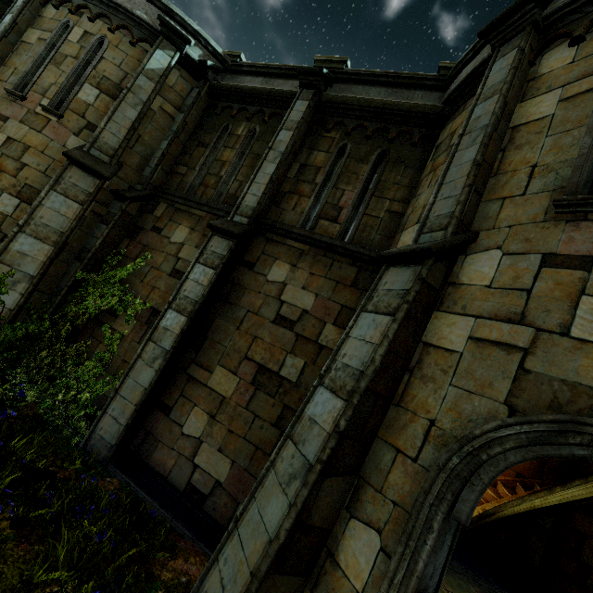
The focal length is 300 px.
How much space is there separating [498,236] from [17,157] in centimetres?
1037

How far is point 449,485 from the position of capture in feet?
9.09

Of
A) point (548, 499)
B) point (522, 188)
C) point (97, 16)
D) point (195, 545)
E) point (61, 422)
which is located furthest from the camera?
point (97, 16)

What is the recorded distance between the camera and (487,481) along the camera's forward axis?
2805 mm

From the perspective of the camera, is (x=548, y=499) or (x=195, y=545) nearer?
(x=195, y=545)

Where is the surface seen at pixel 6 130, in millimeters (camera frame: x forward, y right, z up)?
(7348, -7198, 4122)

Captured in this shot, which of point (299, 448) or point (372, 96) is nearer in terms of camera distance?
point (299, 448)

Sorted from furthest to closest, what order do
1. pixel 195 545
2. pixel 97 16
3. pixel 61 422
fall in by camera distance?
pixel 97 16 > pixel 61 422 > pixel 195 545

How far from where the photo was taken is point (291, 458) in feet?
11.8

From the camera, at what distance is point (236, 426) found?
5.55 m

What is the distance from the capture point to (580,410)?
2.50 m

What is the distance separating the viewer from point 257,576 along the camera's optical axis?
2934 mm

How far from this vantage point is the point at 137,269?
7.63 meters

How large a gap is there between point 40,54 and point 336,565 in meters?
12.5

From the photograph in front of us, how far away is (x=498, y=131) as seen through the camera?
432 cm

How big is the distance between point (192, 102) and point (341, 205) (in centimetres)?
568

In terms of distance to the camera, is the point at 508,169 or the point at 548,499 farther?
the point at 548,499

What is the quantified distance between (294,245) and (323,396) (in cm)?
384

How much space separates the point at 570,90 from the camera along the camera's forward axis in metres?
3.92

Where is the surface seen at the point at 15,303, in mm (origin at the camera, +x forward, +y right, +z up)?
(6508, -6172, -153)

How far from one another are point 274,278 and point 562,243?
15.6 feet

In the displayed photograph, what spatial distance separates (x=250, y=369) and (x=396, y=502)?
351 cm

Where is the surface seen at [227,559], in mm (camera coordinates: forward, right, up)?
(3455, -804, -3061)
